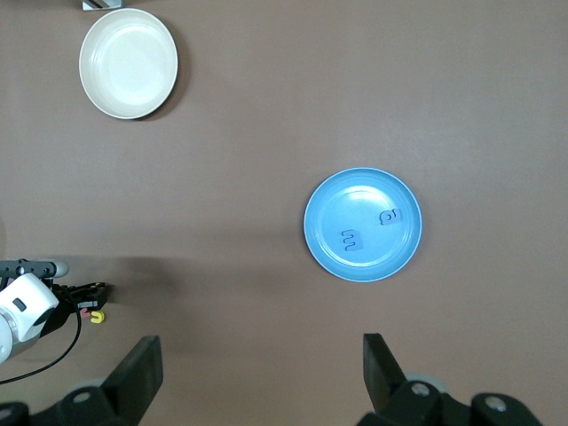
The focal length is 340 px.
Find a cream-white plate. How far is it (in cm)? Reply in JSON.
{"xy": [129, 53], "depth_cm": 64.7}
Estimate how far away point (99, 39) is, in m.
0.649
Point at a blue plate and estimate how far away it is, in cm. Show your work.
Pixel: (364, 217)
Endpoints: (304, 224), (422, 224)
Apparent size = 422 − 304 = 118 px
Actual size ≈ 19.7 cm
Depth = focal length × actual size / apparent size = 340 × 19.7 / 118 = 56.8 cm
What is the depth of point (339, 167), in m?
0.607
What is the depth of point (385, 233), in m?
0.596
